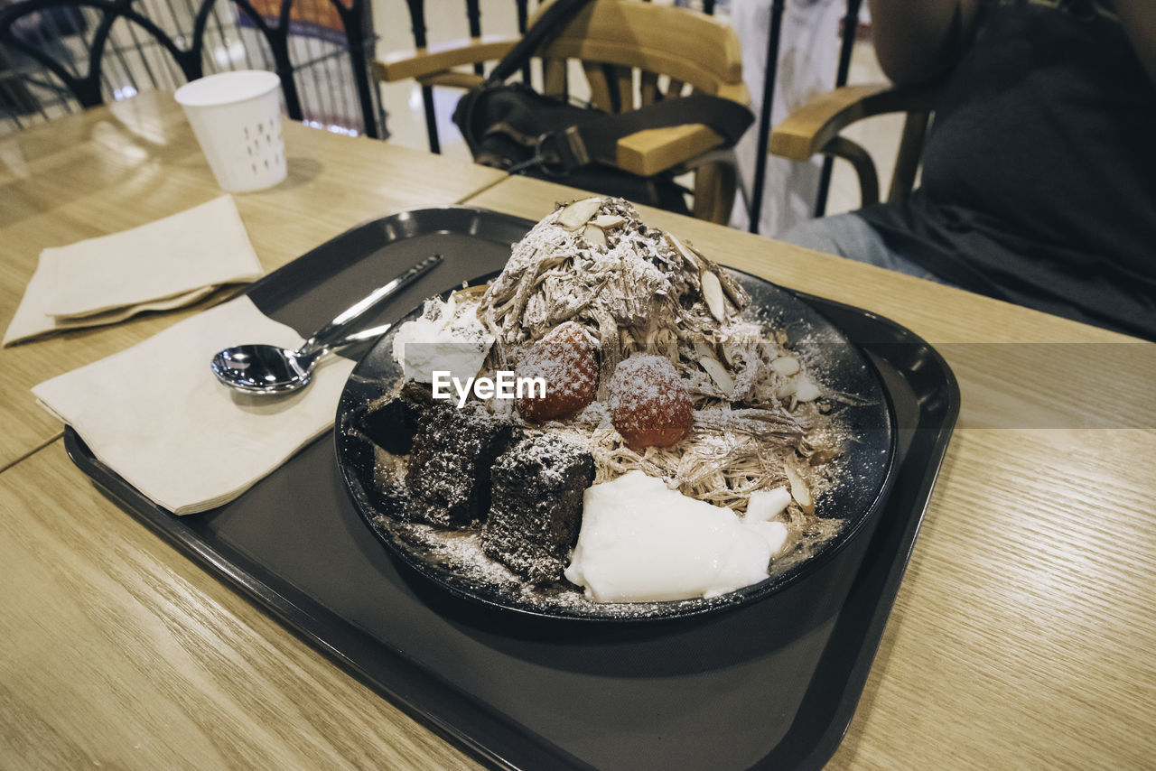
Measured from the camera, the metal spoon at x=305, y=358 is 39.2 cm away.
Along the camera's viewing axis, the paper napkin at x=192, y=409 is 37.0 cm out.
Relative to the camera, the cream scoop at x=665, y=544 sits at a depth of 27.6 cm.
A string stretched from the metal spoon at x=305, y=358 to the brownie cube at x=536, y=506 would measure 17.8 cm.
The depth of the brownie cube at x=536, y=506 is 27.7 cm.
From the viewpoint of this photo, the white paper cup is 53.9 cm away.
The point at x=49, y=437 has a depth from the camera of 36.9 cm.
